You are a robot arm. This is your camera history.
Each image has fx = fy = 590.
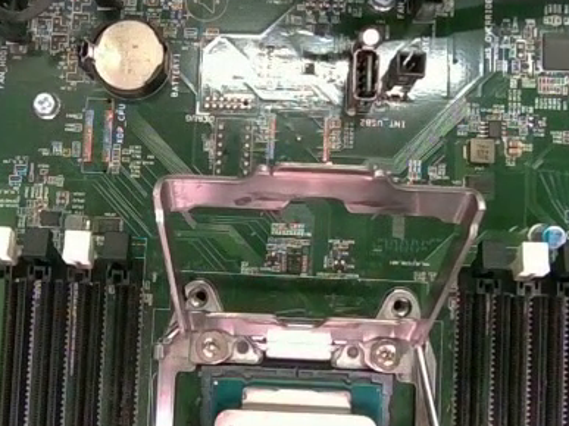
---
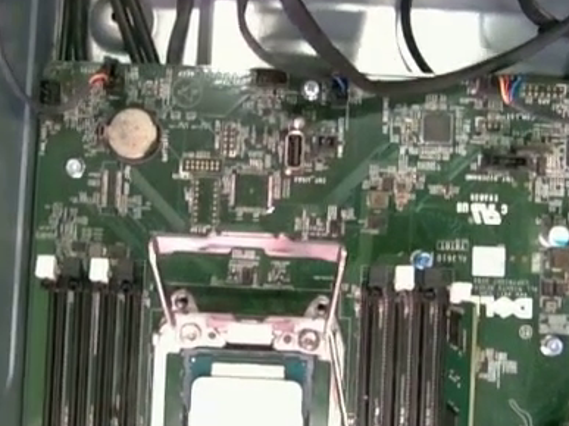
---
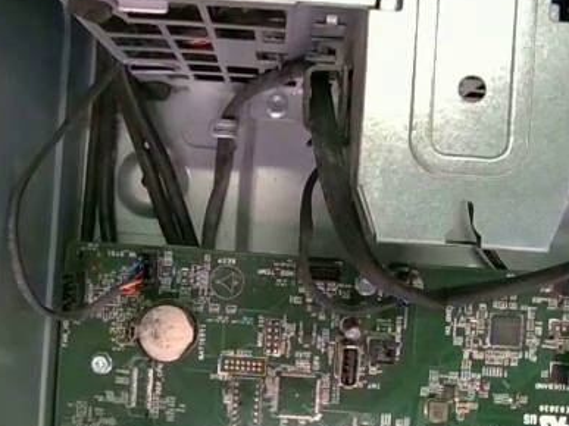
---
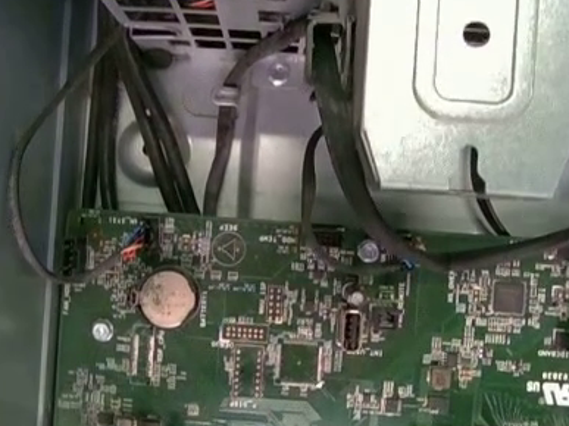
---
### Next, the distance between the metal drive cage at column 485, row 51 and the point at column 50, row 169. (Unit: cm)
14.5

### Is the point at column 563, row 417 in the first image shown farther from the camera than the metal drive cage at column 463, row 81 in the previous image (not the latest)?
yes

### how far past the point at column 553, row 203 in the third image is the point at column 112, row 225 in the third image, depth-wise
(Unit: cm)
9.4

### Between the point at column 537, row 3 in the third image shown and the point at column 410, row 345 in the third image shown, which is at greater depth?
point at column 410, row 345 in the third image shown

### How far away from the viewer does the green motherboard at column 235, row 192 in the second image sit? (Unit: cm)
23.7

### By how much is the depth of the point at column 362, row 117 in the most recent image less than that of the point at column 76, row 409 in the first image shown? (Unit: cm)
2.4

